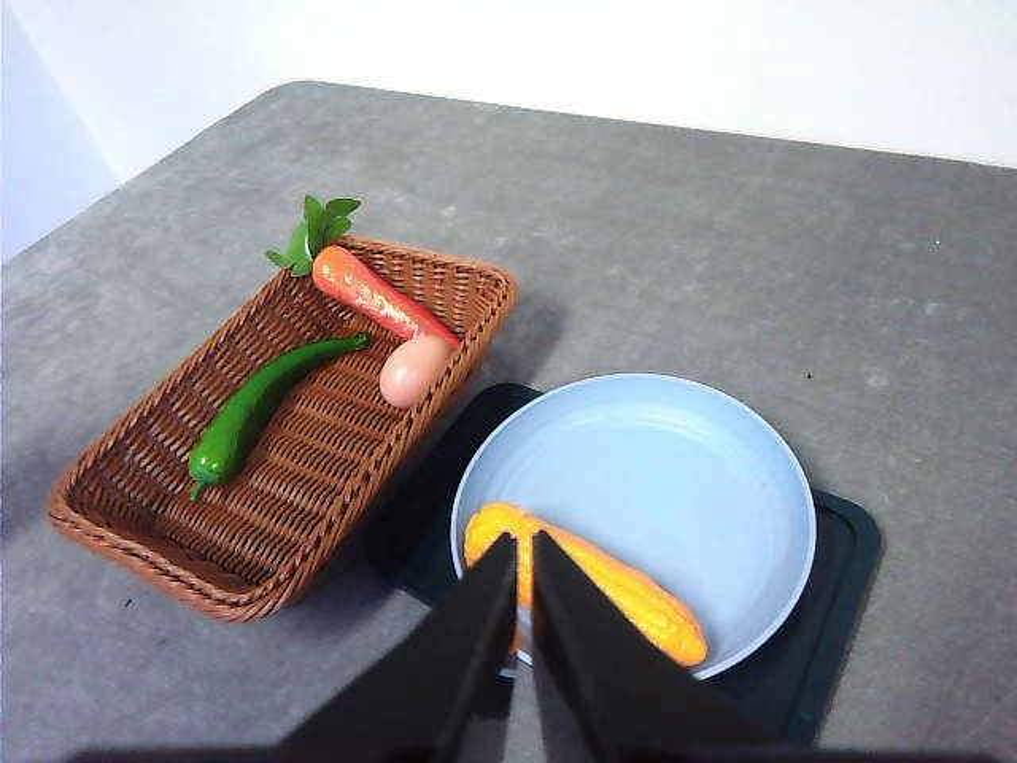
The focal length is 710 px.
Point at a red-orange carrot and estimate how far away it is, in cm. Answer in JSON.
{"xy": [382, 294], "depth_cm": 53.5}
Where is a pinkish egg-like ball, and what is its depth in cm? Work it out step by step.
Pixel: (415, 371)
Opposite edges: (386, 401), (438, 337)
Size in the image = sqrt((438 - 386)^2 + (401 - 337)^2) = 82 px
Physical size: about 5.6 cm
Distance from the camera = focal length * physical size / size in the image = 710 * 5.6 / 82 = 48.5 cm
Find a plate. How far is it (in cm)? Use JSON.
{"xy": [652, 495], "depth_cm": 43.1}
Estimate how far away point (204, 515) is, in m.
0.47
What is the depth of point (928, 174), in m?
0.62
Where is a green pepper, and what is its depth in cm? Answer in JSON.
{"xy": [261, 410], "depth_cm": 50.0}
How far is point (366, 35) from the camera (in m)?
0.89
